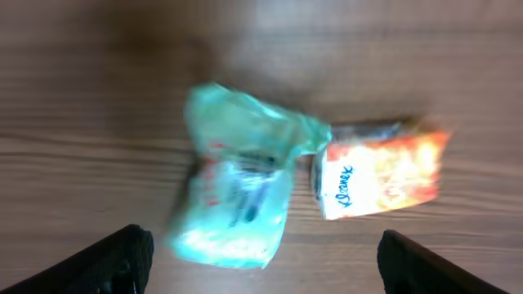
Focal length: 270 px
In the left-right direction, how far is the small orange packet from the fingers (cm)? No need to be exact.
right: 7
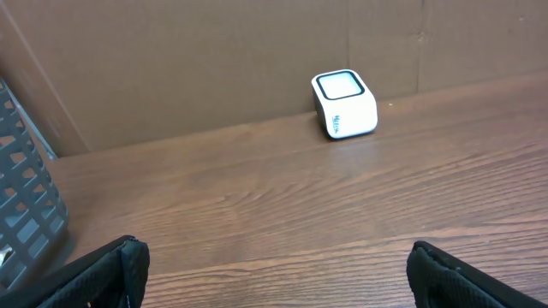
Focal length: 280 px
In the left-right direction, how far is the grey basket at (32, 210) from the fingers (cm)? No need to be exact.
left: 26
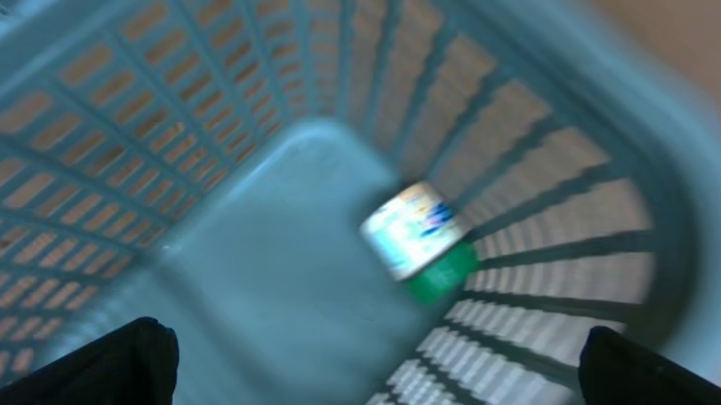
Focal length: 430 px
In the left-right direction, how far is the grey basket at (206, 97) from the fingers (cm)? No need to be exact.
left: 11
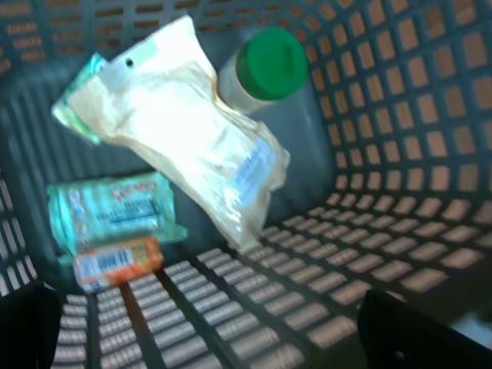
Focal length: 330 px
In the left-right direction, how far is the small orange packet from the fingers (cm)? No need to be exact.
left: 8
